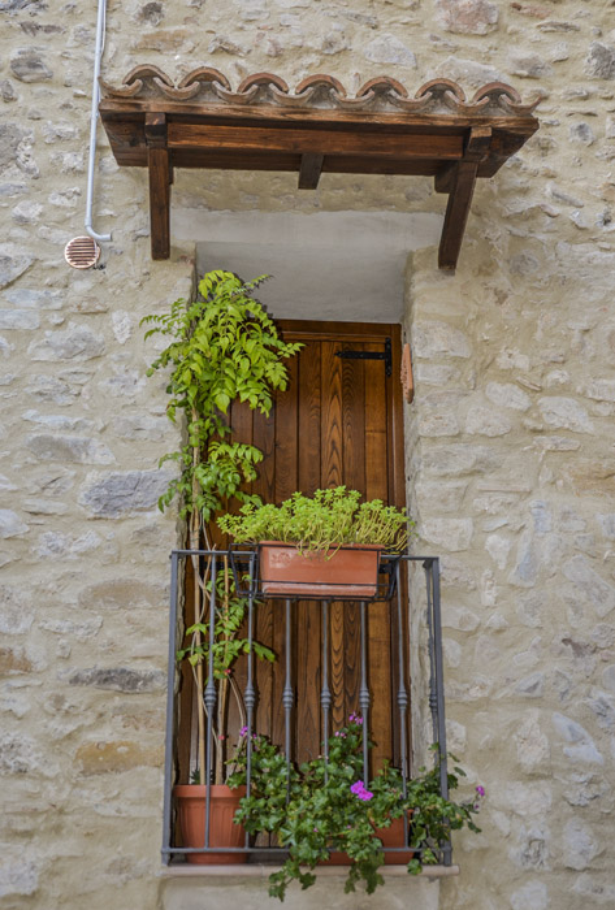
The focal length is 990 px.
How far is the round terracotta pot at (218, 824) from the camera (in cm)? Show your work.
Endpoints: (214, 784), (214, 865)
Actual span: about 27.4 cm
Span in pixels = 865 - 784 = 81 px
Distance = focal length * actual span / span in pixels = 990 * 27.4 / 81 = 334.9 cm
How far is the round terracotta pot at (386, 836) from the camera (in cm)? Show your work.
Endpoints: (322, 865), (410, 850)
Actual span: about 30.1 cm
Span in pixels = sqrt((410 - 322)^2 + (865 - 850)^2) = 89 px
Distance = focal length * actual span / span in pixels = 990 * 30.1 / 89 = 334.8 cm
